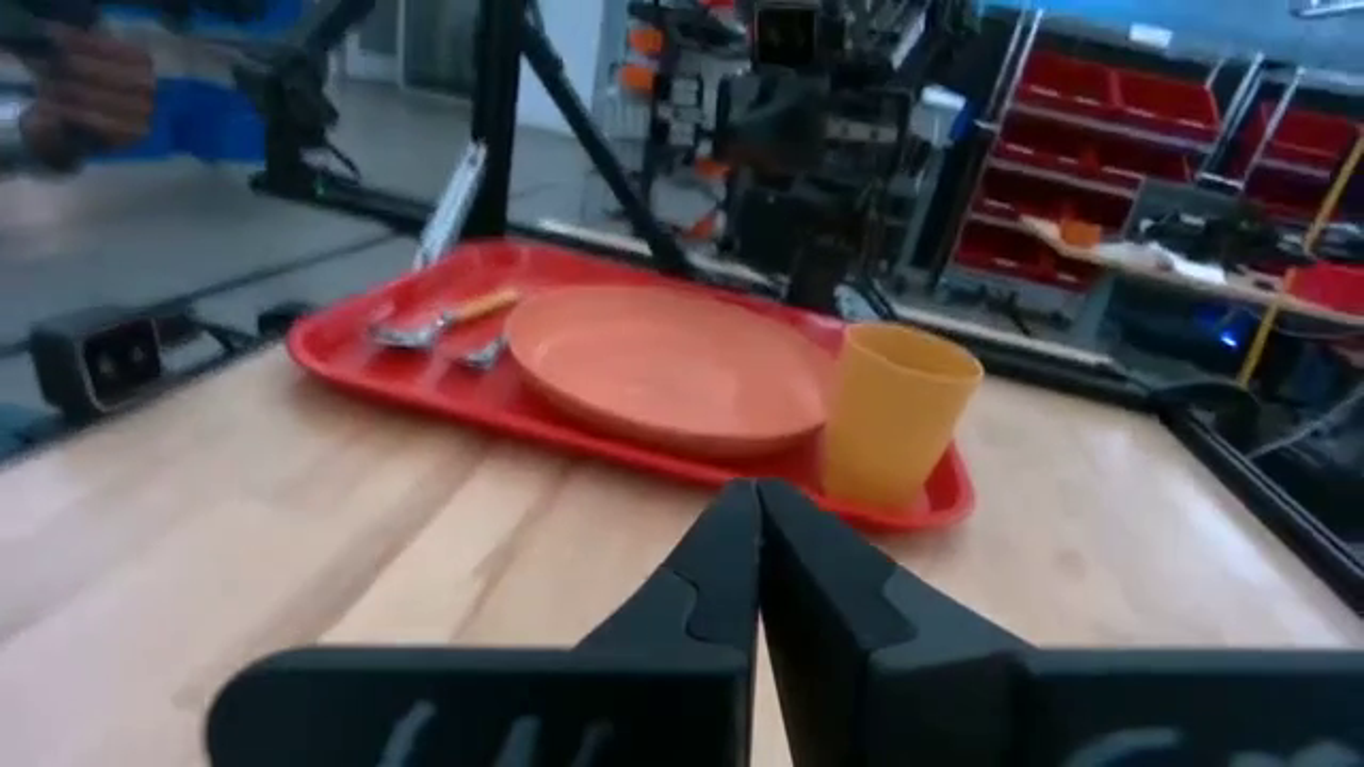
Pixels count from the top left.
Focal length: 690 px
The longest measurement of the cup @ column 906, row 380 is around 10.6 centimeters.
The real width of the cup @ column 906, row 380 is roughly 6.5 centimeters.
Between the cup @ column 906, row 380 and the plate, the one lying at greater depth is the plate.
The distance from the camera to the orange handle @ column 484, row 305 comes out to 56.8 centimeters.
